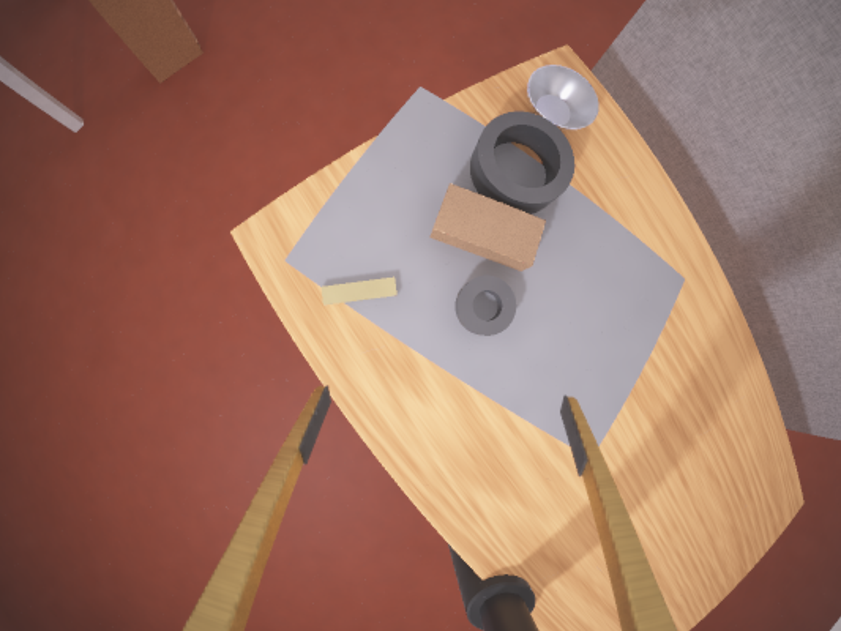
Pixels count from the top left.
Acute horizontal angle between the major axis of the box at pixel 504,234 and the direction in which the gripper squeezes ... 17°
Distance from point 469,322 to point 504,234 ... 9.8 centimeters
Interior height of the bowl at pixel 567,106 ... 3.7 centimeters
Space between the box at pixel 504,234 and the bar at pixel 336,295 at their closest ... 5.8 centimeters
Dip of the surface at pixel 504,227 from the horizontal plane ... 0°
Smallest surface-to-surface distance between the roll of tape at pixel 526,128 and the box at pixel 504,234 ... 0.6 centimeters
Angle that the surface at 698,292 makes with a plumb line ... 90°
